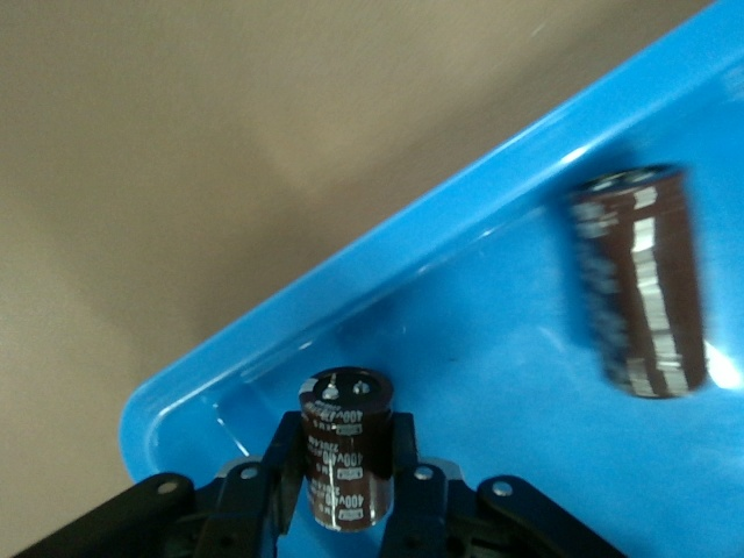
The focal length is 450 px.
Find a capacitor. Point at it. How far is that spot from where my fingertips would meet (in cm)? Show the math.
Where the fingertips would meet: at (347, 454), depth: about 16.4 cm
Capacitor: at (344, 401), depth: about 14.3 cm
Ahead = object depth - fingertip depth = 14.3 - 16.4 = -2.1 cm
Right of the fingertips: about 0.0 cm
Down from the fingertips: about -2.5 cm
Straight-line distance = sqrt(ahead^2 + right^2 + down^2) = sqrt((-2.1)^2 + 0.0^2 + (-2.5)^2) = 3.3 cm
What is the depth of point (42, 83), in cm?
15.6
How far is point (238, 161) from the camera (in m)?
0.154
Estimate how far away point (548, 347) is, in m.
0.156
